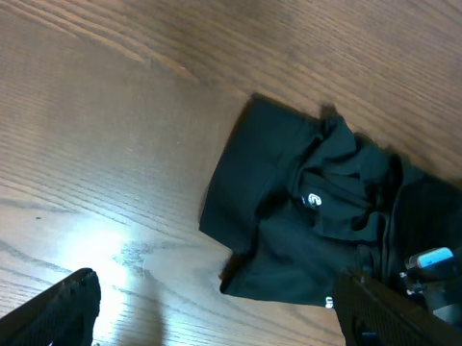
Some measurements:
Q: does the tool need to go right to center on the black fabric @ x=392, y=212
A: Yes
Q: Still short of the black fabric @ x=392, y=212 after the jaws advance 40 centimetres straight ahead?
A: No
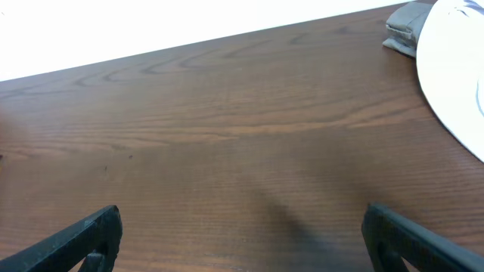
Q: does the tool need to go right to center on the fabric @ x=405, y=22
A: Yes
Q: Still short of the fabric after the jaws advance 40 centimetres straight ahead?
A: No
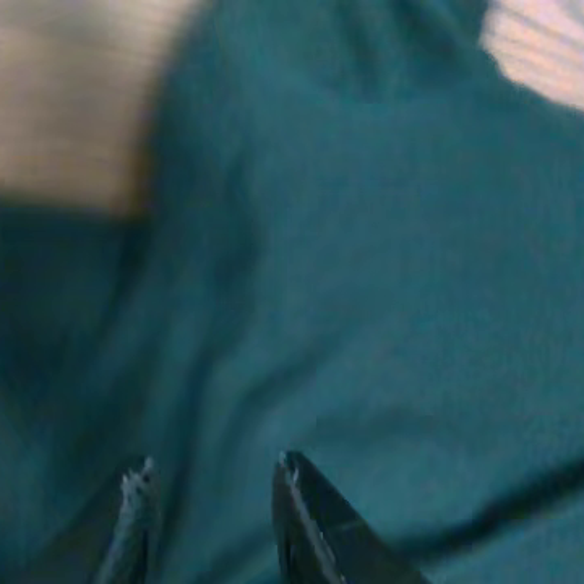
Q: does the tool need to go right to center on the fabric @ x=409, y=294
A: Yes
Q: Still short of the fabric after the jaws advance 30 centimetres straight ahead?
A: No
